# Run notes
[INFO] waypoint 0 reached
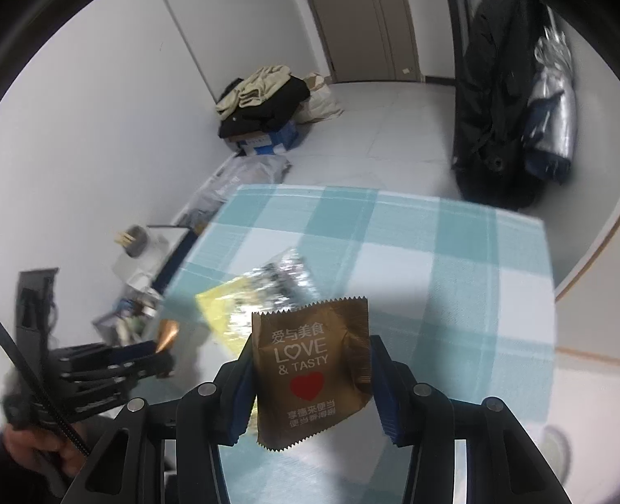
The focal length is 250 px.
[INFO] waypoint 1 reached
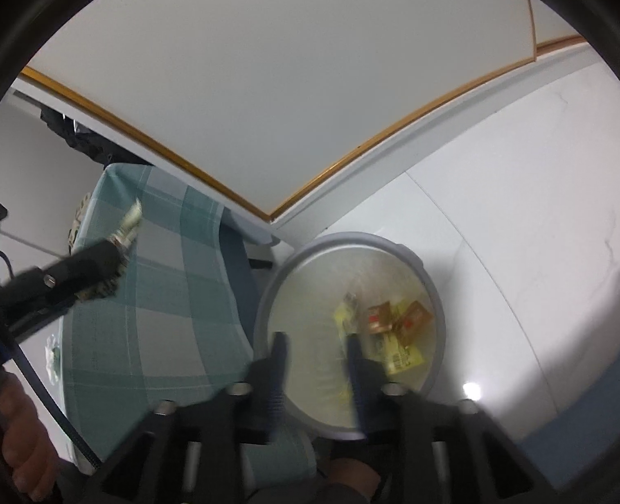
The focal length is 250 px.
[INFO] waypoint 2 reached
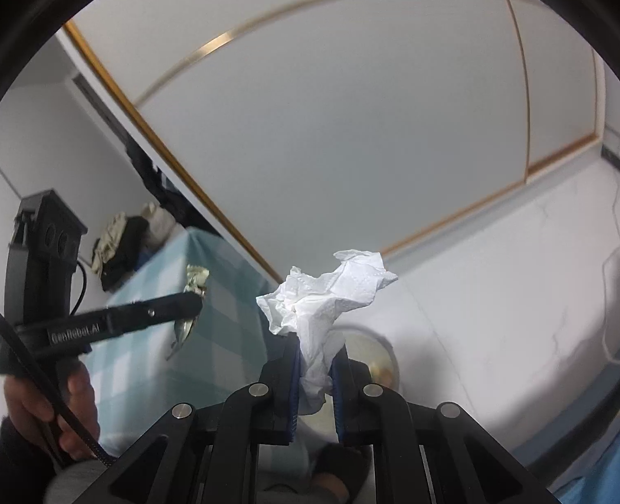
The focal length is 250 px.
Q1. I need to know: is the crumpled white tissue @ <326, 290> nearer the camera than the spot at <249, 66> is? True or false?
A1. true

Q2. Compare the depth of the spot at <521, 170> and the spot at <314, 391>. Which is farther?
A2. The spot at <521, 170> is the more distant one.

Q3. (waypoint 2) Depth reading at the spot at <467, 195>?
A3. The depth is 53.1 cm.

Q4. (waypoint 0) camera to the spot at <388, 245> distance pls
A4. 23.9 cm, roughly.

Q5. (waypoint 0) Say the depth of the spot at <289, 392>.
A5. Around 9.0 cm.

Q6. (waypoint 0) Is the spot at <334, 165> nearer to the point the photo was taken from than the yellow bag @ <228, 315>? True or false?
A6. false

